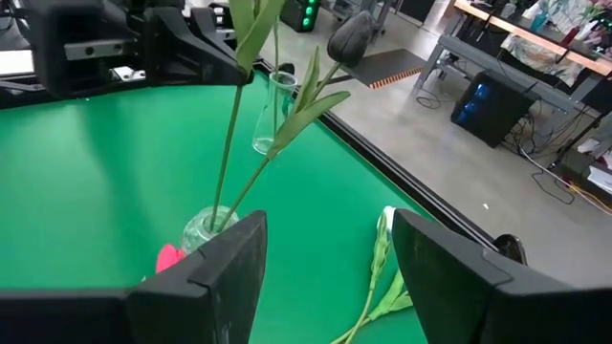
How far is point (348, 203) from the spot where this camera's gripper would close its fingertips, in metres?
0.439

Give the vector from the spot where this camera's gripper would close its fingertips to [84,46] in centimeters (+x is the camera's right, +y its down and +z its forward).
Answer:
(-16.2, -10.4, 10.1)

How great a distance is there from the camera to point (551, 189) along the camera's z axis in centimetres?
240.2

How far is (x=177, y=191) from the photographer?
1.534 ft

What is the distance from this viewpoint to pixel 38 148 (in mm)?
466

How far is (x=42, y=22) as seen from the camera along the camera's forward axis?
19.2cm

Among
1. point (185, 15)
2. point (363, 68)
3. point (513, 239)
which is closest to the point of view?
point (185, 15)

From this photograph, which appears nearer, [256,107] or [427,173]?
[256,107]

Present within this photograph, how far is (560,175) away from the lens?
2.567 m

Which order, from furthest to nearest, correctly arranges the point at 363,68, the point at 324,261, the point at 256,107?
1. the point at 363,68
2. the point at 256,107
3. the point at 324,261

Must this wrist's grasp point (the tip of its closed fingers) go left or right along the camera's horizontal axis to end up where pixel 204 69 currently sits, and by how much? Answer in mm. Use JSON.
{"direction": "left", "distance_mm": 92}

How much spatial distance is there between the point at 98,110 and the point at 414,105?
2822 mm

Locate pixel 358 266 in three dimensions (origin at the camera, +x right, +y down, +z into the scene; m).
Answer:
(0.077, 0.138, 0.450)

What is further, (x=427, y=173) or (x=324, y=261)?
(x=427, y=173)

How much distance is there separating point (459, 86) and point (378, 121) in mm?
1677

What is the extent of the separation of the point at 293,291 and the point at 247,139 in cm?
31.7

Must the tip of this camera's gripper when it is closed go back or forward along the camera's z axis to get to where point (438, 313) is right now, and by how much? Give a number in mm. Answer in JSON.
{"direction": "back", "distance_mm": 24}

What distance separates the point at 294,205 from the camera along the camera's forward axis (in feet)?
1.659

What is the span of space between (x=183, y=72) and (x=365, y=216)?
37.5 cm

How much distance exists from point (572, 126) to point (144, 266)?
3.572m

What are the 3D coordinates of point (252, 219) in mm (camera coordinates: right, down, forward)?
(-15, 14, 90)

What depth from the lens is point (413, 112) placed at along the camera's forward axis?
2.841 meters

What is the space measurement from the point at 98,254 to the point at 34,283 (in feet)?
0.202

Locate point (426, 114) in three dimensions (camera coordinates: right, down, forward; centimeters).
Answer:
(114.3, -53.4, 288.6)

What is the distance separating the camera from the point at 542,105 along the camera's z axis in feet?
8.536

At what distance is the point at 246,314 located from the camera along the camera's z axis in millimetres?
79
